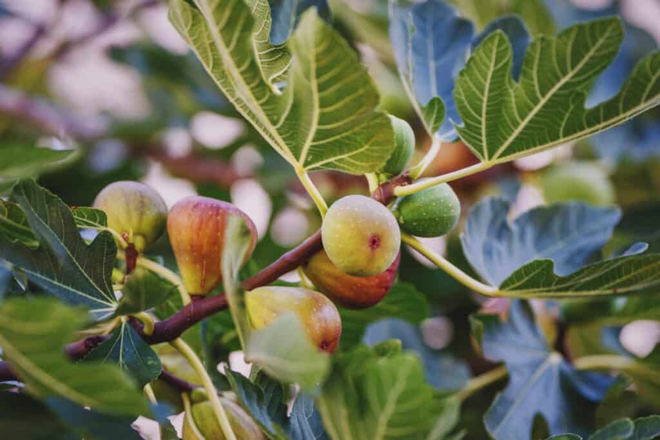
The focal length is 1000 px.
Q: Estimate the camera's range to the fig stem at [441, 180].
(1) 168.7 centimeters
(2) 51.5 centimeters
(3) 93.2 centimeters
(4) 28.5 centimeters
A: 2
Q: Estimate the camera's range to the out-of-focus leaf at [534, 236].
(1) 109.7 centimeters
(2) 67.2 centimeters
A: 2
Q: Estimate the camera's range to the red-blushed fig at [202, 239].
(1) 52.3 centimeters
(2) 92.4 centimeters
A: 1
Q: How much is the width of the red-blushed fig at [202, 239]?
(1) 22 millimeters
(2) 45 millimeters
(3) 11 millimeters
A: 2
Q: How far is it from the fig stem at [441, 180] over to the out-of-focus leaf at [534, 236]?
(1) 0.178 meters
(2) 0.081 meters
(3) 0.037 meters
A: 1
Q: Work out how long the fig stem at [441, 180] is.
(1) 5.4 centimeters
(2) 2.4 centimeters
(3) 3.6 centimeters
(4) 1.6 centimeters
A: 1
